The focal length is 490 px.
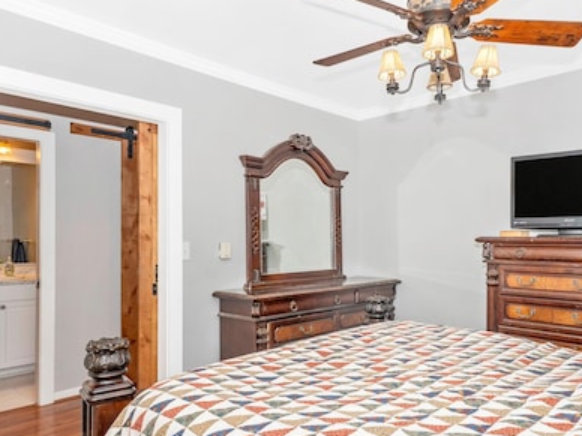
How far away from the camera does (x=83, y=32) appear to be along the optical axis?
305 cm

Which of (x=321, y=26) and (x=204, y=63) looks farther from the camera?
(x=204, y=63)

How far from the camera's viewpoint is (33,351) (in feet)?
15.7

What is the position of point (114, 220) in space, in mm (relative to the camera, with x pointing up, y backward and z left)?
(-48, -4660, 1554)

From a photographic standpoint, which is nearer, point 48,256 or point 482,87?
point 482,87

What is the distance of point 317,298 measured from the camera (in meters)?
3.63

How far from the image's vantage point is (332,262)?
4.37 metres

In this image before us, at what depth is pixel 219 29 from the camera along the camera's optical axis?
3122 mm

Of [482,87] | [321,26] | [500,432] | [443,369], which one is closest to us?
[500,432]

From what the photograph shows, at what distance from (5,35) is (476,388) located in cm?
281

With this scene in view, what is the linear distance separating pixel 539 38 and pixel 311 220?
2503 millimetres

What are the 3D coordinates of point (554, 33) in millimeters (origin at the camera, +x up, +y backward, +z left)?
(753, -1974, -1081)

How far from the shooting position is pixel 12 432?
3.46m

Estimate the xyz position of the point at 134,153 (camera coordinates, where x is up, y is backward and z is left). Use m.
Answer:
(0.46, -3.93, 1.15)

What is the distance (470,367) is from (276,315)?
1856 millimetres

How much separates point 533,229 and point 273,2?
2.24 meters

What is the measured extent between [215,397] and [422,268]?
10.1ft

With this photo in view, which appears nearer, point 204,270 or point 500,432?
point 500,432

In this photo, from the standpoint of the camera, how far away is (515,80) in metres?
3.57

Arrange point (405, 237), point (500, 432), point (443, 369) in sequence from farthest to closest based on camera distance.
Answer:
point (405, 237) → point (443, 369) → point (500, 432)

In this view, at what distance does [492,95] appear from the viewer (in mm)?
3748

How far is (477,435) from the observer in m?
1.08

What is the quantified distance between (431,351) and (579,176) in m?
1.95
